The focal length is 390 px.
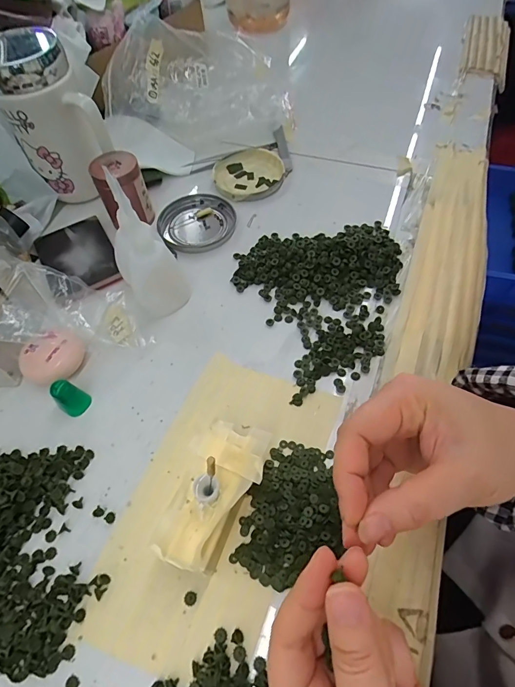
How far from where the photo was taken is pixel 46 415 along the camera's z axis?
30.1cm

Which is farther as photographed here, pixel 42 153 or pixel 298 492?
pixel 42 153

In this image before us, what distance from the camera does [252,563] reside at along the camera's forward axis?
0.783 feet

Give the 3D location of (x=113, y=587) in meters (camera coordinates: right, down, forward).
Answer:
(-0.088, 0.149, 0.237)

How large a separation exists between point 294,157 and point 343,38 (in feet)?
2.668

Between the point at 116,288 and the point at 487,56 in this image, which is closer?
the point at 116,288

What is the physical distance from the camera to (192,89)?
0.464 m

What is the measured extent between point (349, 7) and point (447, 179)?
0.788 meters

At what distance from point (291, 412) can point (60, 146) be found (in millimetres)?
339

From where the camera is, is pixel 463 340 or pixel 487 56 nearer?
pixel 463 340

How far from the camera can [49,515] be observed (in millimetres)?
260

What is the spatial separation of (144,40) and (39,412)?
43.1 cm

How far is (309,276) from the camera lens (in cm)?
34.6

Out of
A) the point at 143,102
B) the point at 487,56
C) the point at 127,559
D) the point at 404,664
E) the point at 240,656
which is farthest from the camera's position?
the point at 487,56

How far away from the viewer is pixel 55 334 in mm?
311

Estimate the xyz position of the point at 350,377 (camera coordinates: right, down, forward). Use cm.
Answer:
(7.3, 2.7, 30.5)

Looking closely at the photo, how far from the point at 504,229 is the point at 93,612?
104.5 centimetres

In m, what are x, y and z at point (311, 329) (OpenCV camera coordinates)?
(0.046, -0.012, 0.329)

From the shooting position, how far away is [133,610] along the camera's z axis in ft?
0.757

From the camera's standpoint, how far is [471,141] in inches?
18.23

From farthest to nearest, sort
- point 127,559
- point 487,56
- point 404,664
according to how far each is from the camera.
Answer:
point 487,56 → point 127,559 → point 404,664

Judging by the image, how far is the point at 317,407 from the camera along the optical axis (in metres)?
0.292

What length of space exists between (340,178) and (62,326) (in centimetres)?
33.9
